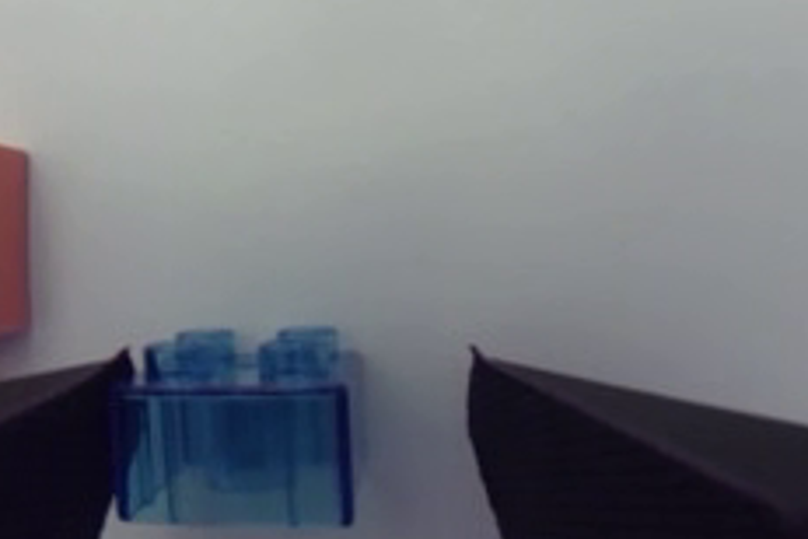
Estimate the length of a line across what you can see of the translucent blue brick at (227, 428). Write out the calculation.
Real span ≈ 2.9 cm
Opposite edges: (117, 428), (348, 428)
Apparent span = 348 - 117 = 231 px
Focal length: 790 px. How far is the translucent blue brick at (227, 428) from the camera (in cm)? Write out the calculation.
Distance from the camera = focal length · real span / apparent span = 790 · 2.9 / 231 = 9.9 cm
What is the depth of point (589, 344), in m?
0.121
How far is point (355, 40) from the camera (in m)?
0.130
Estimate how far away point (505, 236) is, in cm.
12.4
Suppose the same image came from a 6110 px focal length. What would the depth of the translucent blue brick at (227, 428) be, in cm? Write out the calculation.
Distance from the camera = focal length · real span / apparent span = 6110 · 2.9 / 231 = 76.7 cm
